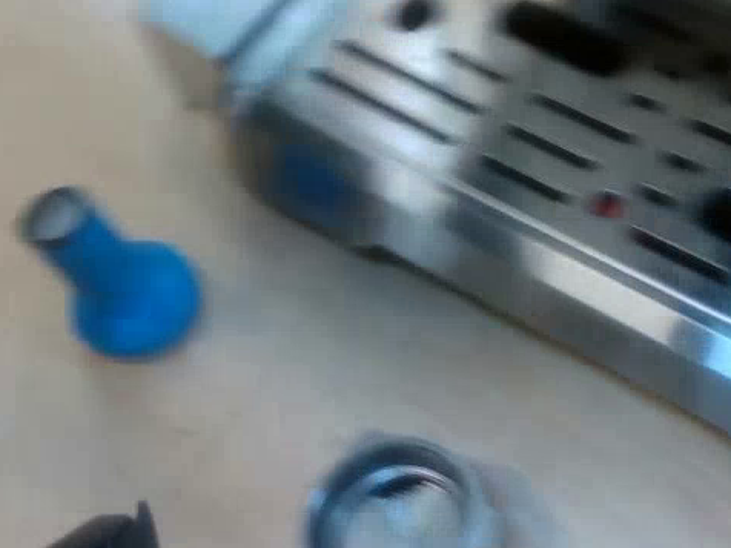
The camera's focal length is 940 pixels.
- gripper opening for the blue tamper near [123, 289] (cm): 4.2
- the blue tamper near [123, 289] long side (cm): 7.5
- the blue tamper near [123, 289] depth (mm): 352
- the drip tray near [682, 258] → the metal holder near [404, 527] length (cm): 13.5
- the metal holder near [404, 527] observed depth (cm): 33.5
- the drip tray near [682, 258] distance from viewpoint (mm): 304
